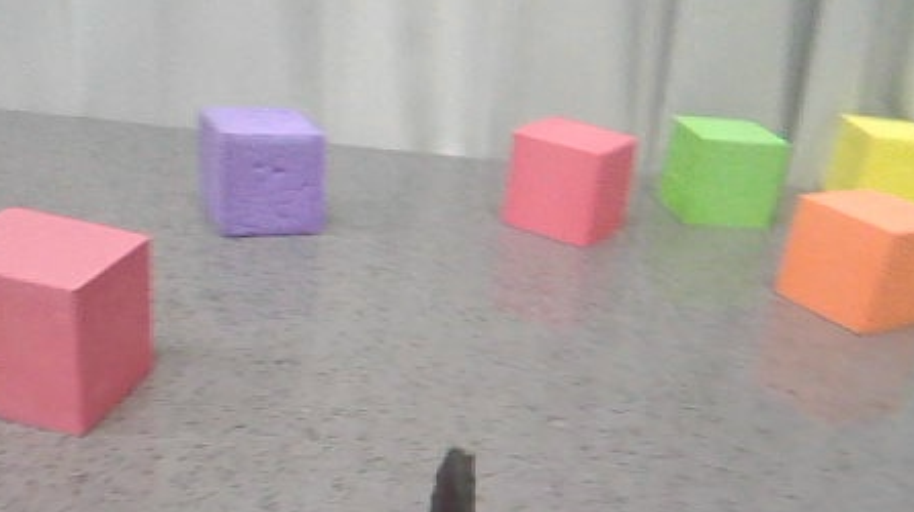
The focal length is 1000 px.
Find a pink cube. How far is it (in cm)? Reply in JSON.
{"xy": [37, 297], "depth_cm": 35.3}
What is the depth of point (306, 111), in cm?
76.6
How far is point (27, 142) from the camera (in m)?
0.692
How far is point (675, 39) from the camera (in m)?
0.739
